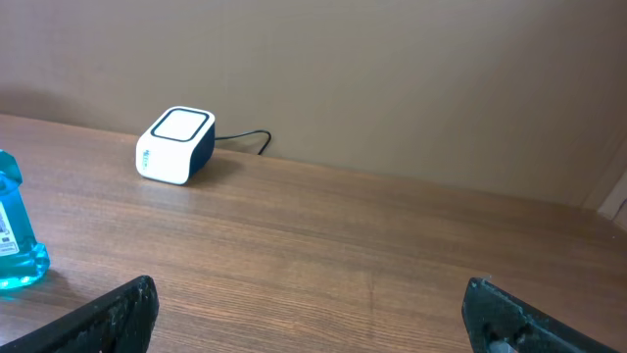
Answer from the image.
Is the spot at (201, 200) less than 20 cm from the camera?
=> no
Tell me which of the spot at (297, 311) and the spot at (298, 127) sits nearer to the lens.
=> the spot at (297, 311)
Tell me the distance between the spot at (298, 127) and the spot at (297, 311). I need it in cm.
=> around 38.2 cm
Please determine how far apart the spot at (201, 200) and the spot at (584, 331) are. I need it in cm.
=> around 48.9 cm
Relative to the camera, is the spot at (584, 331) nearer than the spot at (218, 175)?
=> yes
